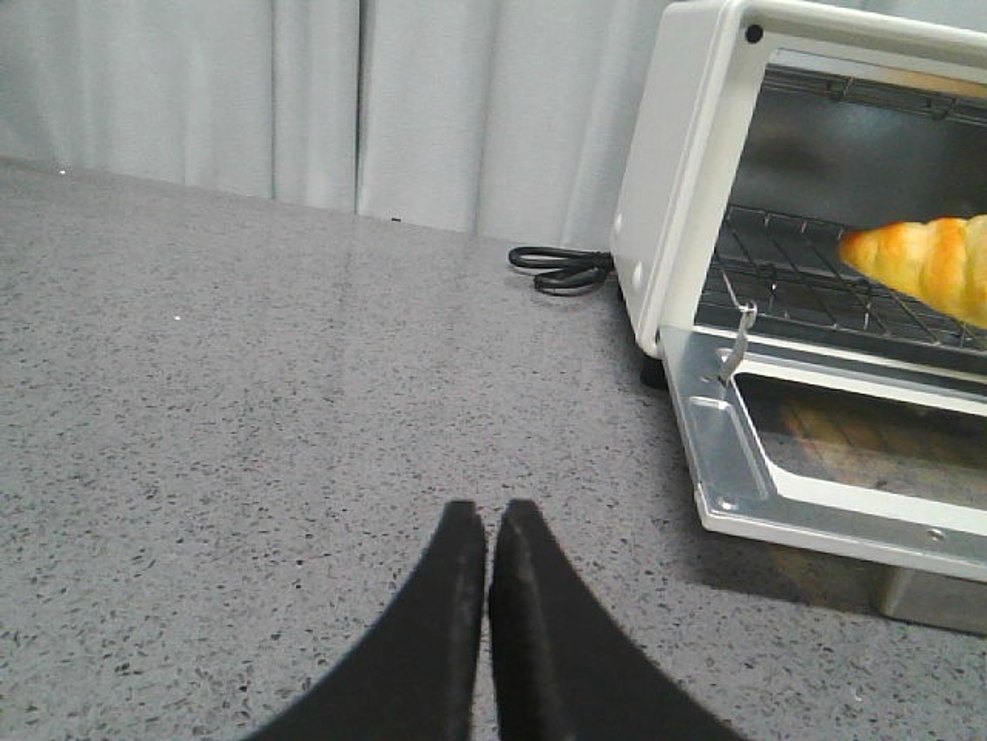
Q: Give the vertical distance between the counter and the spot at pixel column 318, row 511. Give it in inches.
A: 0.0
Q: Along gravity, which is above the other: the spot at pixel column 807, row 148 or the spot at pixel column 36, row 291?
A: spot at pixel column 807, row 148
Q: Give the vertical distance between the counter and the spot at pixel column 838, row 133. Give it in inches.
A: 5.4
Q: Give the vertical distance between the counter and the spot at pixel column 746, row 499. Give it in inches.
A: 1.4
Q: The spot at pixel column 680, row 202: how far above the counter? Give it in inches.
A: 4.2
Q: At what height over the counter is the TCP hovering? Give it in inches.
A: 4.1
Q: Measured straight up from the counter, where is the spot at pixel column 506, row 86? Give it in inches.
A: 4.8
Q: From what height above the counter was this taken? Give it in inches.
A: 7.1
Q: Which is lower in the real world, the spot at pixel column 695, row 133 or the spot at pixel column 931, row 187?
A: spot at pixel column 931, row 187
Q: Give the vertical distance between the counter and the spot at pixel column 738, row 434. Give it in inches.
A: 1.4
